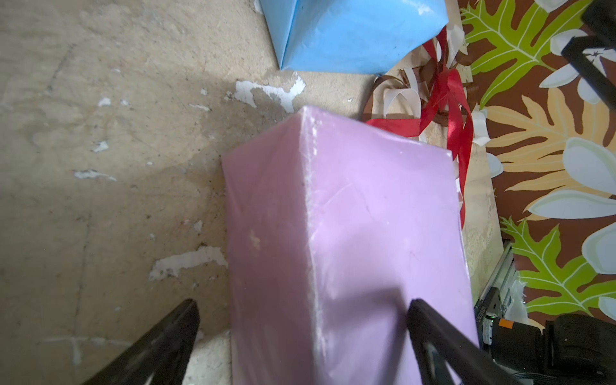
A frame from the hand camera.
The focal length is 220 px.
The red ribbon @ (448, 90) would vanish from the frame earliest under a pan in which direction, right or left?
Left.
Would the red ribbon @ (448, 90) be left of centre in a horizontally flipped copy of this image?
Yes.
